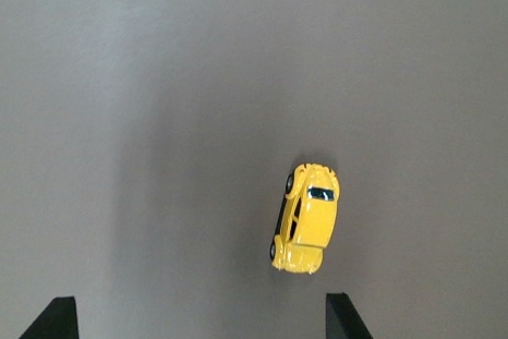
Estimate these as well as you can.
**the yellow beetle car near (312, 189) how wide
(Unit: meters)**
0.050 m

